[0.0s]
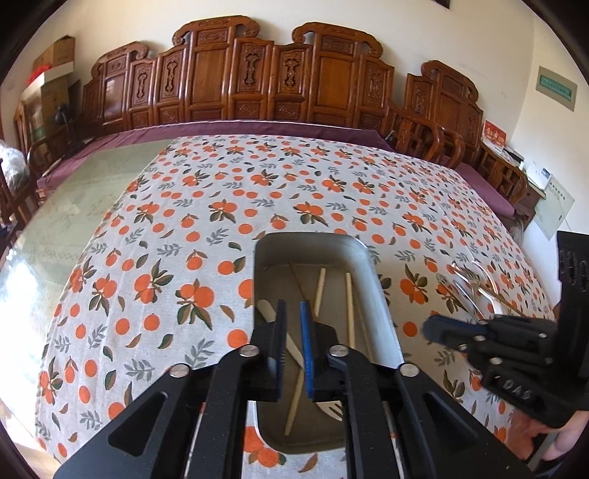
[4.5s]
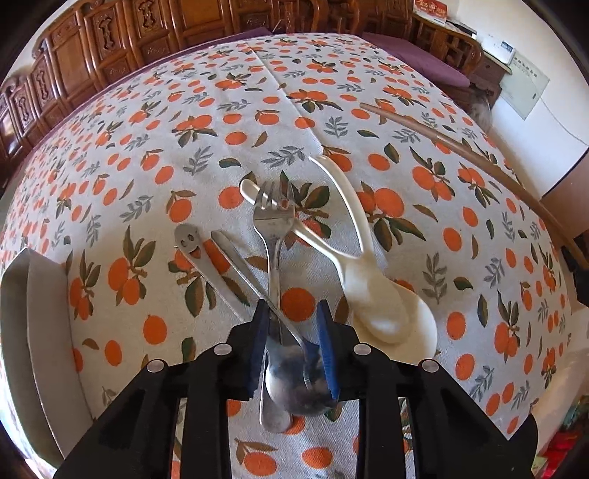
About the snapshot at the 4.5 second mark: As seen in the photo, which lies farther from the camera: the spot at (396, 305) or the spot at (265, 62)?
The spot at (265, 62).
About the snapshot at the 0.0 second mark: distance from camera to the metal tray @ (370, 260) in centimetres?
23.5 cm.
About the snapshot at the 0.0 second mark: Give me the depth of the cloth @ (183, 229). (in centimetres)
30.9 cm.
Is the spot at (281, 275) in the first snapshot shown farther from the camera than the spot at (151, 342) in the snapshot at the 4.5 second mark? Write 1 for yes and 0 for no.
1
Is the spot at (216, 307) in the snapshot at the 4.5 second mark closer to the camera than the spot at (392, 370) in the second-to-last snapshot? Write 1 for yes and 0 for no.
0
